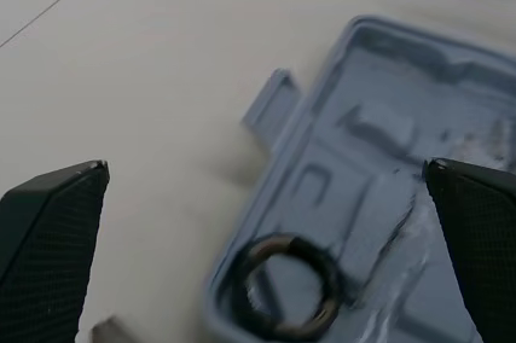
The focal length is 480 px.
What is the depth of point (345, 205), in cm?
20.7
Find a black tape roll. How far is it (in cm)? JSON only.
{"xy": [282, 244], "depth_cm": 19.1}
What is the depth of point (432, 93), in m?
0.25
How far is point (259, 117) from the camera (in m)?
0.24
